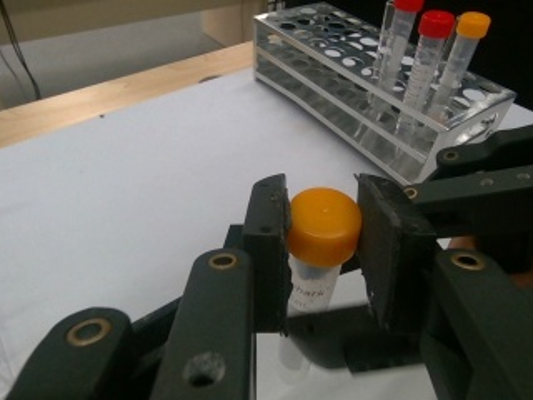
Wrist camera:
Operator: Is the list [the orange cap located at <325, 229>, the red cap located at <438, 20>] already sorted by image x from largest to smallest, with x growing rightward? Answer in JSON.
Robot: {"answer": "no"}
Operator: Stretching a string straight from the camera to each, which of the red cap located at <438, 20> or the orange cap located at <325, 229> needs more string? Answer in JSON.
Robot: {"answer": "the red cap"}
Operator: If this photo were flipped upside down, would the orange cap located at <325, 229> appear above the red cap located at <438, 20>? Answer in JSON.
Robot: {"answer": "yes"}
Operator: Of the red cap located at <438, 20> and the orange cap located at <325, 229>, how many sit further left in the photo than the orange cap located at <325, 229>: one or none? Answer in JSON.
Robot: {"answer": "none"}
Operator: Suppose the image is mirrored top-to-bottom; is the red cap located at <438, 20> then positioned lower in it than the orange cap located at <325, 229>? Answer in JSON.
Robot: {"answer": "yes"}
